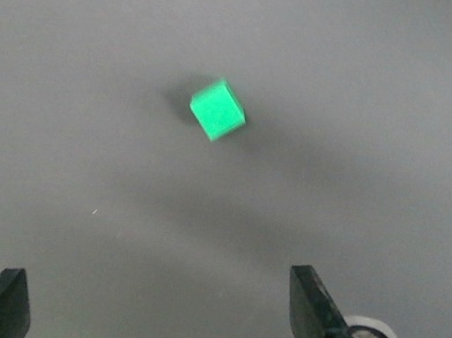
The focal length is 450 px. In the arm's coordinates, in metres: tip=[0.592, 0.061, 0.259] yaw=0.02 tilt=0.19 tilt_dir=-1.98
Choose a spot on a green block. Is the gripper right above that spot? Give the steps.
Green block: pixel (216, 110)
Going straight down, the gripper lands at: (199, 121)
Error right in the image ≈ 0.016 m
Error up in the image ≈ 0.015 m
Image right, in the arm's axes = (cos(yaw), sin(yaw)) = (cos(0.02), sin(0.02)) = (1.000, 0.020)
Image up, in the arm's axes = (-sin(yaw), cos(yaw)) = (-0.020, 1.000)
Move = error right × image right + error up × image up = 0.016 × (1.000, 0.020) + 0.015 × (-0.020, 1.000) = (0.016, 0.015) m
Target = tip + move = (0.592, 0.061) + (0.016, 0.015) = (0.608, 0.076) m
Distance to move = √(0.016² + 0.015²) = 0.022 m
Lined up (within 0.02 m)? 0.022 ≥ 0.02, so no
